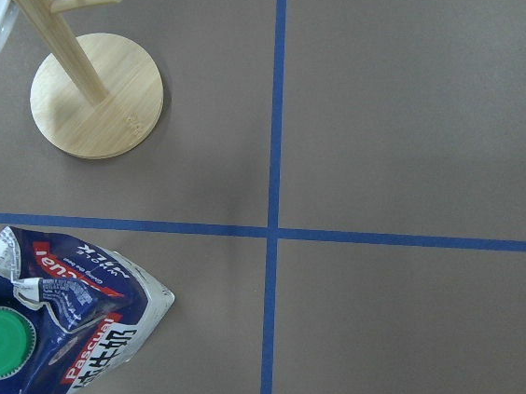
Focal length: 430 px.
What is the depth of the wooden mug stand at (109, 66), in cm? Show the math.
Real span ≈ 11.7 cm
Edges: (33, 80), (152, 59)
Span in pixels = √((152 − 33)² + (80 − 59)²) = 121 px
Depth = focal length × real span ÷ span in pixels = 430 × 11.7 ÷ 121 = 41.6 cm
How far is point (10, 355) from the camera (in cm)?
20.0
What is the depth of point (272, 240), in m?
0.40
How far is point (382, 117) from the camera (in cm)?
42.3
